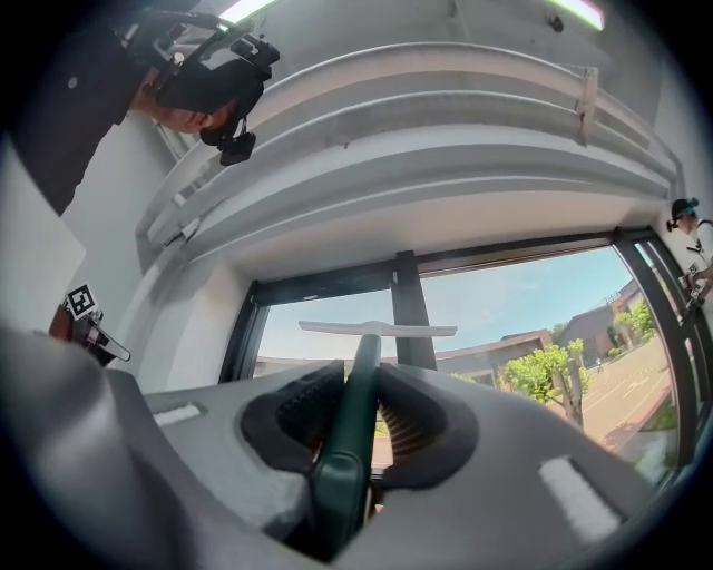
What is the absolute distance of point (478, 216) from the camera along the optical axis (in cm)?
56.5

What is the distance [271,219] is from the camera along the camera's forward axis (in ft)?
2.138

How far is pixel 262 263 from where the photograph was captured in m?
0.802

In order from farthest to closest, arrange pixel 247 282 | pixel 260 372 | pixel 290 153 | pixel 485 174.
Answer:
pixel 247 282 → pixel 260 372 → pixel 290 153 → pixel 485 174

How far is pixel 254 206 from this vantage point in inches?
24.17

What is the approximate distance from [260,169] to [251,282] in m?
0.643

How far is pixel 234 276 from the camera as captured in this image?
0.825 m

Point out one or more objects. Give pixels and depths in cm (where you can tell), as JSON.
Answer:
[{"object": "blade", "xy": [375, 328]}, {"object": "dark mullion", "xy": [408, 306], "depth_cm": 56.9}, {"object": "handle", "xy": [348, 446]}]

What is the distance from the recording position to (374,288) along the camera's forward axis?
715 millimetres

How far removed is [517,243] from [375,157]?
76.6 cm

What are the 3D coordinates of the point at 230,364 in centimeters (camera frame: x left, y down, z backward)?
(63.8, 39.6, -64.7)

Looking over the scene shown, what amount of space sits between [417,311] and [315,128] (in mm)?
763

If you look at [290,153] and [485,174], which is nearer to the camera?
[485,174]

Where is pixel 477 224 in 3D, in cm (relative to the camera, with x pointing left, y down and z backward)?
(-47.4, -24.1, -59.5)

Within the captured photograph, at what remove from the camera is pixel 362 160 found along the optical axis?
502 mm

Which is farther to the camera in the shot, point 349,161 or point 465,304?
point 465,304

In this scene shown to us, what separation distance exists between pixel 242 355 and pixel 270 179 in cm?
84.2

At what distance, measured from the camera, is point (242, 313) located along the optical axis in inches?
31.98
